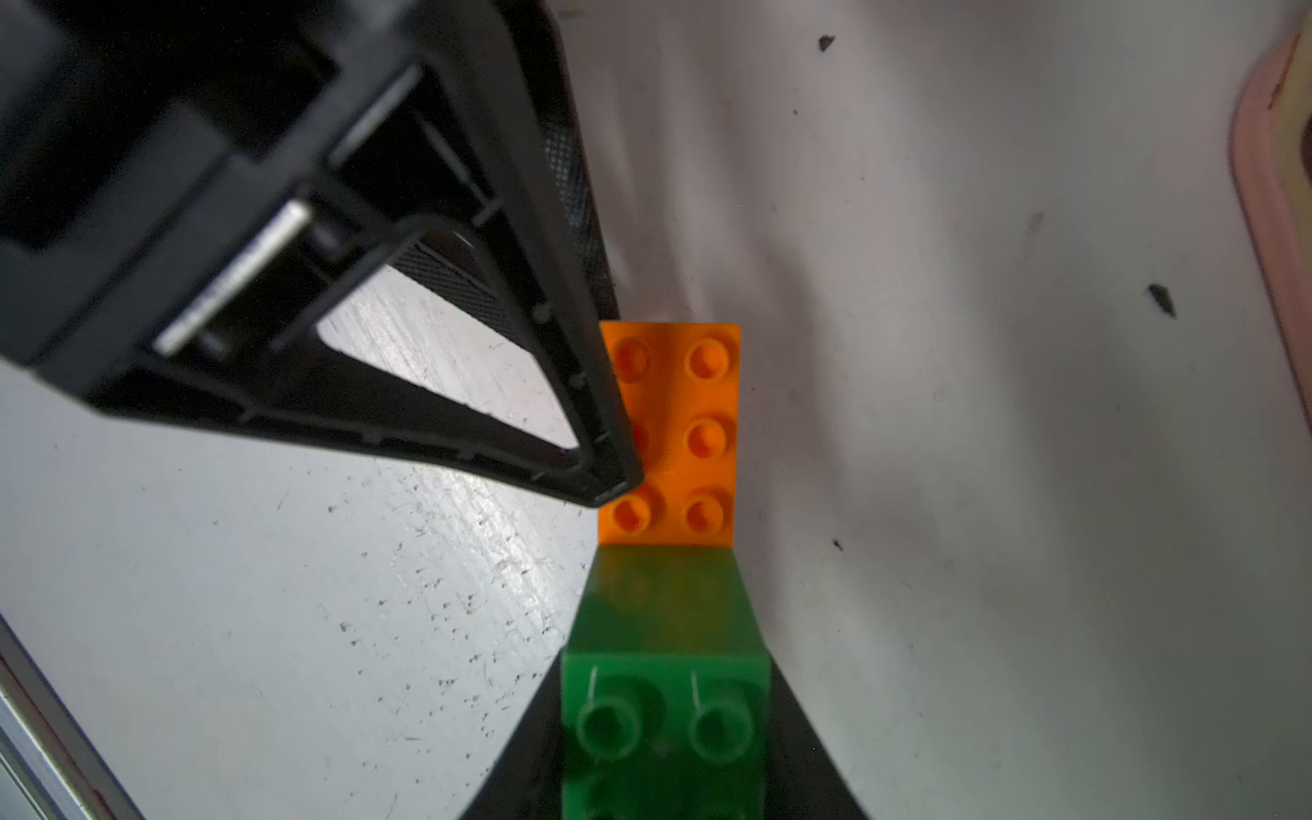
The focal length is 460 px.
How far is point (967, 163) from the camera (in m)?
0.135
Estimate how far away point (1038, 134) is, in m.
0.134
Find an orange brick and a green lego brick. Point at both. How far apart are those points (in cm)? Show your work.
Orange brick: pixel (676, 363), depth ≈ 9.5 cm
Green lego brick: pixel (667, 659), depth ≈ 6.7 cm
Offset across the image ≈ 4.3 cm
Depth offset = 9.5 - 6.7 = 2.8 cm
Straight-line distance = √(offset across the image² + depth offset²) = √(4.3² + 2.8²) = 5.1 cm
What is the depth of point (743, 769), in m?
0.067
